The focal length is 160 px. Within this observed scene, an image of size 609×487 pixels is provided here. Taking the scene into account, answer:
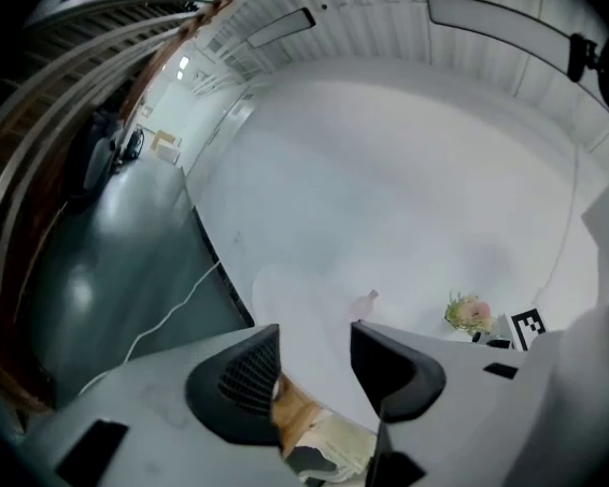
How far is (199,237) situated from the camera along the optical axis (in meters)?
1.639

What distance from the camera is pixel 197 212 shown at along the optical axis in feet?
6.156

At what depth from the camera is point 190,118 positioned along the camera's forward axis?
3.178 meters

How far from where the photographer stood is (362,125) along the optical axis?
2.998 ft

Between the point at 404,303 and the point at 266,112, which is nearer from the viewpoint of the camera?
the point at 404,303

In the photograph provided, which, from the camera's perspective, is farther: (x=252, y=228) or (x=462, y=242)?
(x=252, y=228)

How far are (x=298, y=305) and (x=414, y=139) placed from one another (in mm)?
1048

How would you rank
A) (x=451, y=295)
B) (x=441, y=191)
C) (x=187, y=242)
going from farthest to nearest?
(x=187, y=242) → (x=441, y=191) → (x=451, y=295)

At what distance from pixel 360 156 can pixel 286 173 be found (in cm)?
55.0

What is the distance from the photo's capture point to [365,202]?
82.3cm

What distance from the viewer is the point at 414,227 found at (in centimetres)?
67.4

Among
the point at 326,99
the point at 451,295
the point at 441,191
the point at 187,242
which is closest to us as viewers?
the point at 451,295

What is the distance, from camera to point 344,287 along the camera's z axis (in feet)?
2.607

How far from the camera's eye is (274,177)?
121.9 cm

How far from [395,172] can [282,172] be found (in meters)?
0.799

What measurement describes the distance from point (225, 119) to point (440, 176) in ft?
10.191

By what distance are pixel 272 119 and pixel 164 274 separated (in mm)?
1725

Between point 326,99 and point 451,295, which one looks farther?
point 326,99

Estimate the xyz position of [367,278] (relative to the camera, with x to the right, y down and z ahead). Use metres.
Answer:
(0.305, 0.174, 0.746)

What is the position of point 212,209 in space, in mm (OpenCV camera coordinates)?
(-1021, -382, 1662)

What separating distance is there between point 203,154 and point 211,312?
2.578 meters

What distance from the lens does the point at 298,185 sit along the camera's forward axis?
3.538 feet

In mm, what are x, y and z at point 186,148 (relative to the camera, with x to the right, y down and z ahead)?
(-2676, -2134, 2941)
